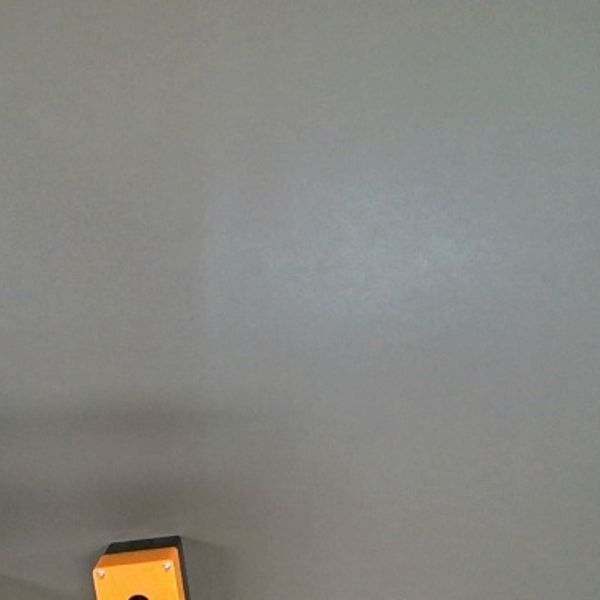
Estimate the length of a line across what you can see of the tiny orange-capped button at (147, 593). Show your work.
Physical size ≈ 7.9 cm
Edges: (97, 599), (186, 589)
Size in pixels = √((186 - 97)² + (599 - 589)²) = 90 px
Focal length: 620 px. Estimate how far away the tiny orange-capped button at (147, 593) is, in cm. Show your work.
Distance = focal length · physical size / size in pixels = 620 · 7.9 / 90 = 54.4 cm
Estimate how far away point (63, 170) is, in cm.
56.8
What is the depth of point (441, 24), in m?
0.541
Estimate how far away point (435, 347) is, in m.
0.574
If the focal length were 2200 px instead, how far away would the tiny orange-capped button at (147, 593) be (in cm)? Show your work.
Distance = focal length · physical size / size in pixels = 2200 · 7.9 / 90 = 193.1 cm
